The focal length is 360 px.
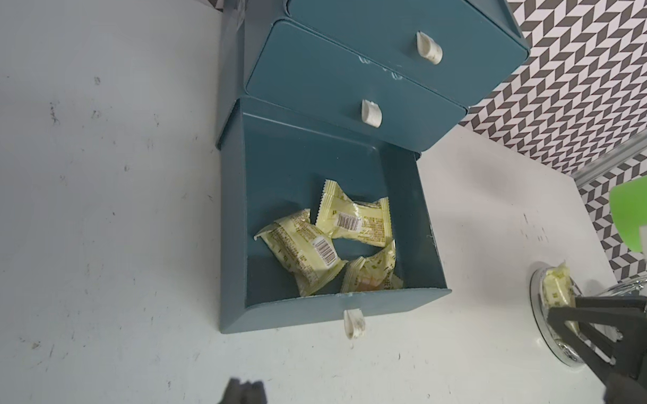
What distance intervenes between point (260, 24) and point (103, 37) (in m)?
0.172

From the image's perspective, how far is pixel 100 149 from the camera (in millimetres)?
325

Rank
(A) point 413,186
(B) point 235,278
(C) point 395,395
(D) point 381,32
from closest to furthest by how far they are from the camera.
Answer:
1. (D) point 381,32
2. (B) point 235,278
3. (C) point 395,395
4. (A) point 413,186

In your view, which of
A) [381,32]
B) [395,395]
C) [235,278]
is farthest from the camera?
[395,395]

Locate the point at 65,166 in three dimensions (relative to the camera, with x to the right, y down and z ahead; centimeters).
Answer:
(-17.7, -2.6, 31.0)

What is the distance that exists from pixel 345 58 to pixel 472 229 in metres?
0.352

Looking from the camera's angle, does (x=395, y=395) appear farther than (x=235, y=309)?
Yes

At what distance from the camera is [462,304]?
0.433 metres

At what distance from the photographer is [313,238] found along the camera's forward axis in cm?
34.6

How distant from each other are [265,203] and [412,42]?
0.647 feet

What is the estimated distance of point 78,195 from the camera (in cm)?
30.5

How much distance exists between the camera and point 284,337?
1.054 feet

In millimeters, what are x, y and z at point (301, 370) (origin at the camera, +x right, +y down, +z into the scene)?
(-14, 130, 315)

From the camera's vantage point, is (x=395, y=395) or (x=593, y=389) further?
(x=593, y=389)

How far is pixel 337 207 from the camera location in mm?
383

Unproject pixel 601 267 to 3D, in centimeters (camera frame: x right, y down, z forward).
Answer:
(63.1, 14.4, 69.8)

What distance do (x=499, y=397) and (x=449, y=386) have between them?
0.264 feet

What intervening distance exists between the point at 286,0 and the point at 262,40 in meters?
0.038

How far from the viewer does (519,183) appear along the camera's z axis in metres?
0.668

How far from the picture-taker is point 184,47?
409 mm

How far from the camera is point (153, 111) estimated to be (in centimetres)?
35.9

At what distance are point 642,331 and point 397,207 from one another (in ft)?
0.849

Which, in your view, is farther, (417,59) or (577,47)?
(577,47)
